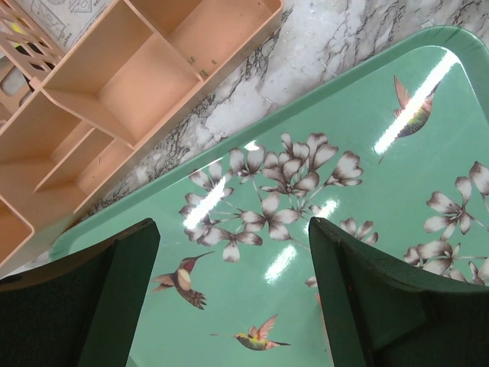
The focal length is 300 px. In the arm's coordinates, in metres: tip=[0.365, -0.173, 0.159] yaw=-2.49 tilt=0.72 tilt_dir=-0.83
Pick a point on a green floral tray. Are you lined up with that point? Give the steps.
Green floral tray: pixel (379, 153)
Going straight down, the gripper lands at: (249, 185)
Error right in the picture ≈ 0.118 m
Error up in the picture ≈ 0.029 m
Picture right, in the arm's axes = (cos(yaw), sin(yaw)) = (cos(-2.49), sin(-2.49)) = (-0.795, -0.606)
Picture up, in the arm's axes = (-sin(yaw), cos(yaw)) = (0.606, -0.795)
Move = error right × picture right + error up × picture up = 0.118 × (-0.795, -0.606) + 0.029 × (0.606, -0.795) = (-0.076, -0.095) m
New position = tip + move = (0.365, -0.173) + (-0.076, -0.095) = (0.289, -0.268) m
Distance to move = √((-0.076)² + (-0.095)²) = 0.122 m
Lined up (within 0.02 m)? 0.122 ≥ 0.02, so no
